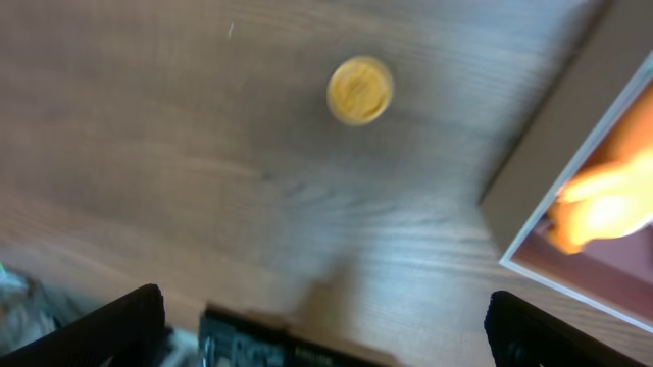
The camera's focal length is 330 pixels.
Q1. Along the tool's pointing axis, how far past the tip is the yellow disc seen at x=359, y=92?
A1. Projected onto the approach axis, the distance from the fingertips to the yellow disc seen at x=359, y=92 comes to 8.2 inches.

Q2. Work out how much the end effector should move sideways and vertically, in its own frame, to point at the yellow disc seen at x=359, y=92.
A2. To line the gripper up with the yellow disc seen at x=359, y=92 in its own frame, it should move 1.0 inches to the right and 0.8 inches up.

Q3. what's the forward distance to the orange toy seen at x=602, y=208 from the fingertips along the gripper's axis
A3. Moving straight along its axis, the tool tip reaches the level of the orange toy seen at x=602, y=208 after 4.6 inches.

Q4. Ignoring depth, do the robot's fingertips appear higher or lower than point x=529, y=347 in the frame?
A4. In the frame, the robot's fingertips appear higher than point x=529, y=347.

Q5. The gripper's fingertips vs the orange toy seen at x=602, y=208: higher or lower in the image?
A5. The gripper's fingertips are lower in the image.

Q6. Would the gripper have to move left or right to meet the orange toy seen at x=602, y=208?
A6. To grasp the orange toy seen at x=602, y=208, the jaws have to slide right.

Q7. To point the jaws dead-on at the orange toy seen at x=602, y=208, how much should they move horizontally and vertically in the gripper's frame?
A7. The alignment correction needed for the orange toy seen at x=602, y=208 in gripper coordinates is 7.2 inches to the right and 1.5 inches down.

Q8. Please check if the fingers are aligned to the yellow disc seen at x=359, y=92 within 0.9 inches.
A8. No.

